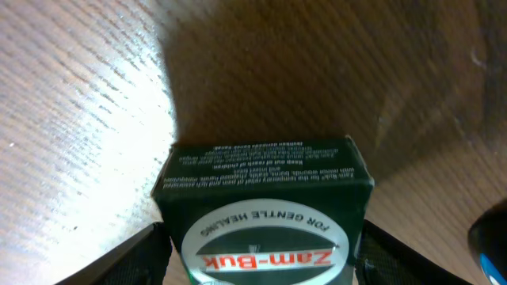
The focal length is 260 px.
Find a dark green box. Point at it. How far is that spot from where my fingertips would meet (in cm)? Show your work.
Where the fingertips would meet: pixel (253, 234), depth: about 9.5 cm
Dark green box: pixel (261, 202), depth: about 7.3 cm
Forward = object depth - fingertip depth = 7.3 - 9.5 = -2.2 cm
Right of the fingertips: about 0.3 cm
Down from the fingertips: about -1.7 cm
Distance = sqrt(forward^2 + right^2 + down^2) = sqrt((-2.2)^2 + 0.3^2 + (-1.7)^2) = 2.8 cm
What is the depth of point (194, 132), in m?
0.090
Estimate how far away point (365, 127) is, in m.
0.090
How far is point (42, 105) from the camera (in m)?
0.084
